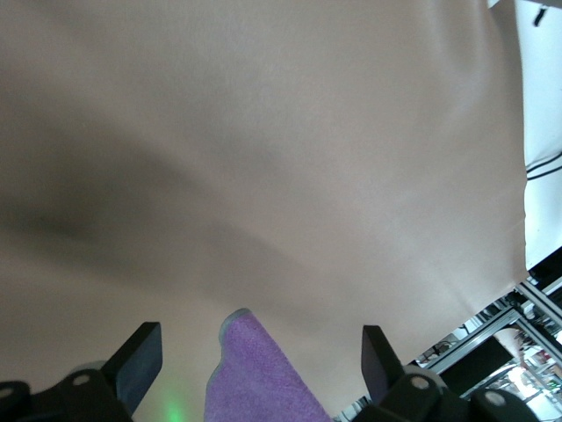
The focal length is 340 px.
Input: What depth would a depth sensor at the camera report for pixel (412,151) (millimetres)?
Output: 476 millimetres
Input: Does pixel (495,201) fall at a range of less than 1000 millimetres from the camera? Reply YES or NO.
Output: YES
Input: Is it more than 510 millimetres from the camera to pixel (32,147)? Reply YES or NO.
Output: NO
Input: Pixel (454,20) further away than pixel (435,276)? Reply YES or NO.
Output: NO
